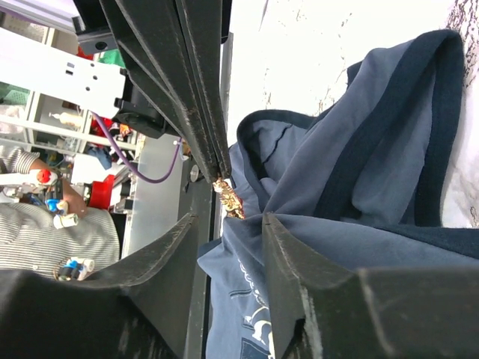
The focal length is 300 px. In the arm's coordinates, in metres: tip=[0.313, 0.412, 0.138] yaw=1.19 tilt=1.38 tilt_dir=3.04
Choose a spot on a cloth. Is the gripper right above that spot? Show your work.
Cloth: at (349, 177)
Spot straight below the gripper: (369, 239)
Error right in the picture ≈ 0.030 m (as if seen from straight overhead; perspective puts the point's pixel left of the landing spot)
Error up in the picture ≈ 0.027 m
Picture right, in the arm's axes = (cos(yaw), sin(yaw)) = (cos(1.19), sin(1.19)) = (0.372, 0.928)
Picture up, in the arm's axes = (-sin(yaw), cos(yaw)) = (-0.928, 0.372)
Move = error right · picture right + error up · picture up = 0.030 · (0.372, 0.928) + 0.027 · (-0.928, 0.372) = (-0.014, 0.038) m
Goal = tip + move = (0.313, 0.412) + (-0.014, 0.038) = (0.299, 0.450) m
Length of the move = √((-0.014)² + 0.038²) = 0.040 m
Lined up (within 0.02 m)? 0.040 ≥ 0.02, so no
